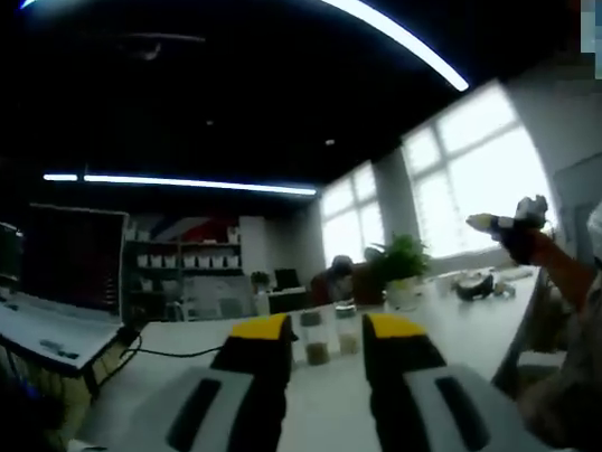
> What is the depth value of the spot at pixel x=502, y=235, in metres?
about 0.33 m
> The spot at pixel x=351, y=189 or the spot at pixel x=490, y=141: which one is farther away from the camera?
the spot at pixel x=351, y=189
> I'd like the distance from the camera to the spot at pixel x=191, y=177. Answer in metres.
about 3.82 m
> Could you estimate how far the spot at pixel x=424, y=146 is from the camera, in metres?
about 2.63 m
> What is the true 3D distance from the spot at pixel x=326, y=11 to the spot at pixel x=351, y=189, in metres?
about 3.00 m
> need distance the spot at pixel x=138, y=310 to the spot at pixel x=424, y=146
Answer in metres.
about 5.96 m
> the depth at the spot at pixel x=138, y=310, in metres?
about 3.84 m
